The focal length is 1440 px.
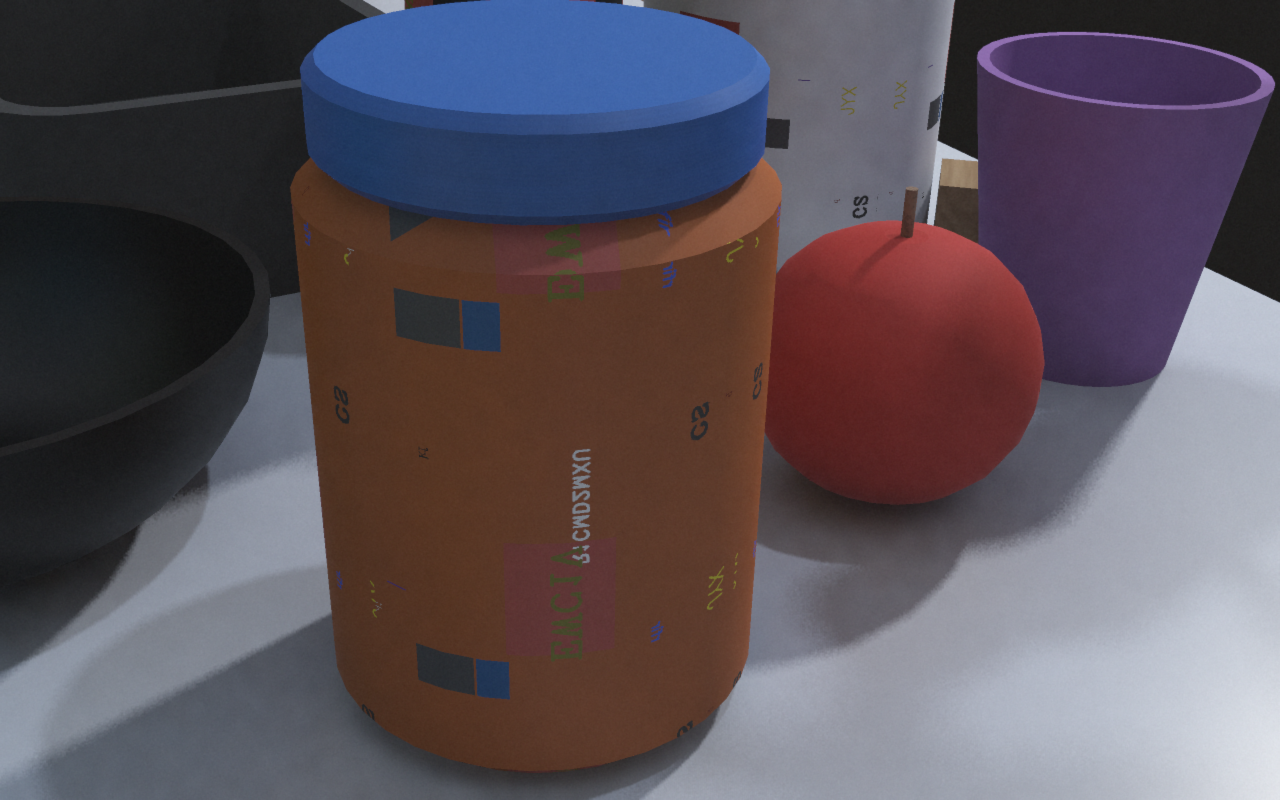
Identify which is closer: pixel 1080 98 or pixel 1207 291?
pixel 1080 98

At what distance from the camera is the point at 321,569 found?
0.938 feet

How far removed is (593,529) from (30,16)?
41.1 centimetres

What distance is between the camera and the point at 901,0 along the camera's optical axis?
1.256 feet

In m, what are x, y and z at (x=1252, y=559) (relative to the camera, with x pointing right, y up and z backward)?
(0.126, -0.033, -0.297)

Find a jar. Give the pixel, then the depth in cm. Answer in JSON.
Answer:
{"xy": [538, 369], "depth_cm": 19.5}

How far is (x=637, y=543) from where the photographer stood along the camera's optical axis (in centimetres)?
21.2

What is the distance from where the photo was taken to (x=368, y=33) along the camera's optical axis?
0.217 meters

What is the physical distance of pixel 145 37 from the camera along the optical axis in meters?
0.545

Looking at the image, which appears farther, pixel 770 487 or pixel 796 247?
pixel 796 247

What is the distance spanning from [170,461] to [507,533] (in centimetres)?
8.5

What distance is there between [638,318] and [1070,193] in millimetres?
178

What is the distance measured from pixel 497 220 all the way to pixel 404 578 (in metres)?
0.060

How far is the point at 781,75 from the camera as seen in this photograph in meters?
0.386

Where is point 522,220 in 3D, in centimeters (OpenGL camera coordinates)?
(-1.5, 2.4, -18.9)

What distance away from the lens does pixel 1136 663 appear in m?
0.266

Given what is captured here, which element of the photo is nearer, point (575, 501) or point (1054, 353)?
point (575, 501)

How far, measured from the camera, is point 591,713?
0.737ft
